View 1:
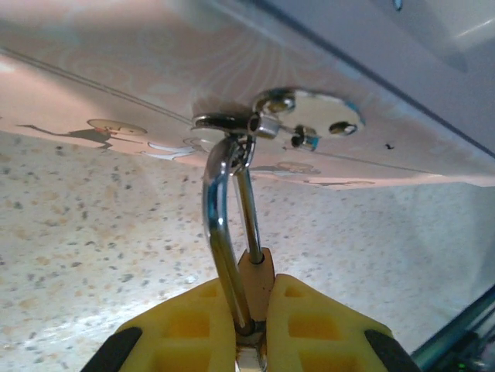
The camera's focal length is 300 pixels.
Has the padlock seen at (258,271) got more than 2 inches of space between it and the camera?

yes

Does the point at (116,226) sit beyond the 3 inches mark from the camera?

yes

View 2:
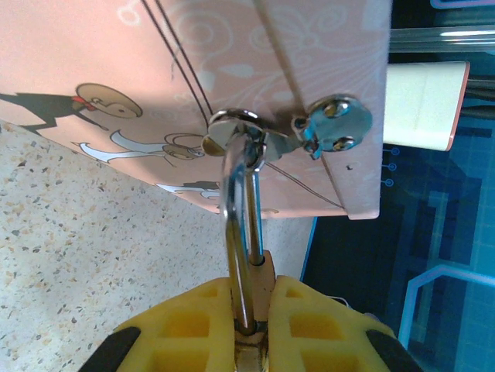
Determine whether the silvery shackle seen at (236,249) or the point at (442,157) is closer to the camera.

silvery shackle seen at (236,249)

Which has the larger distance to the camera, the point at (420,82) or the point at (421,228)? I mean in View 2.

point at (421,228)

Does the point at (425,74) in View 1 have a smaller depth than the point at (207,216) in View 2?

yes

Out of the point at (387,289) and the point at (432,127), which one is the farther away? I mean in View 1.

point at (387,289)

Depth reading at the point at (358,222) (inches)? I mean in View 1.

8.9

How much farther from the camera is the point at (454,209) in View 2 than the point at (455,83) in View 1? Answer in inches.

20.8

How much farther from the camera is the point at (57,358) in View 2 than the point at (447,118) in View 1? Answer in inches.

3.3

